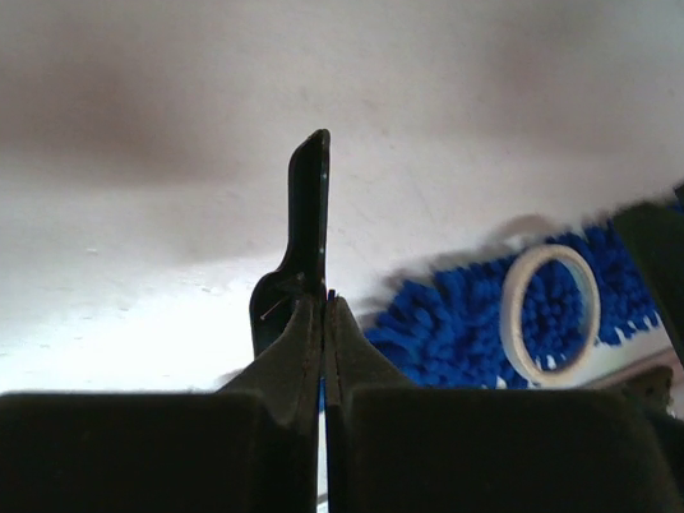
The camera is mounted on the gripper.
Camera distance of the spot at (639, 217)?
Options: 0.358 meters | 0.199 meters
0.199 meters
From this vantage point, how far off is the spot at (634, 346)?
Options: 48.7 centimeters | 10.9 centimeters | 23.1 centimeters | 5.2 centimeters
48.7 centimeters
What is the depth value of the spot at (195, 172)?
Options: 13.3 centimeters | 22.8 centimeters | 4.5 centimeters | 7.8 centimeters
22.8 centimeters
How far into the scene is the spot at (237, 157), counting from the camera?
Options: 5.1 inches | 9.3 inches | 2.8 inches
9.3 inches
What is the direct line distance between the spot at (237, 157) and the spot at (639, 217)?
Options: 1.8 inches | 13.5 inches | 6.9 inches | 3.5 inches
6.9 inches
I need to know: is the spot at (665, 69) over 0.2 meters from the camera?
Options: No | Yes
Yes
